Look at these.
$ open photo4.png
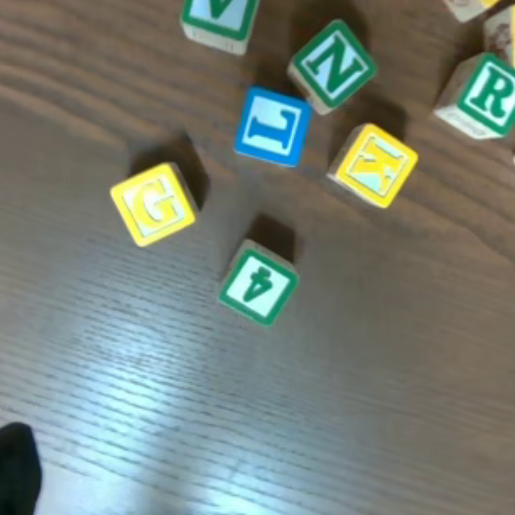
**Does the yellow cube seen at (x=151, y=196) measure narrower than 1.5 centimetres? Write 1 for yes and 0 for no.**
0

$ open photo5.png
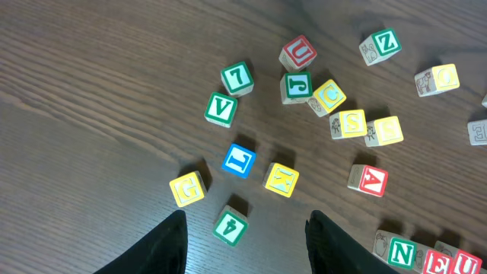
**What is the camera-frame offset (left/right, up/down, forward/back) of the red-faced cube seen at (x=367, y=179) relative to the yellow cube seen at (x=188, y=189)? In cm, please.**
right: 19.9, up: 0.9, forward: 1.1

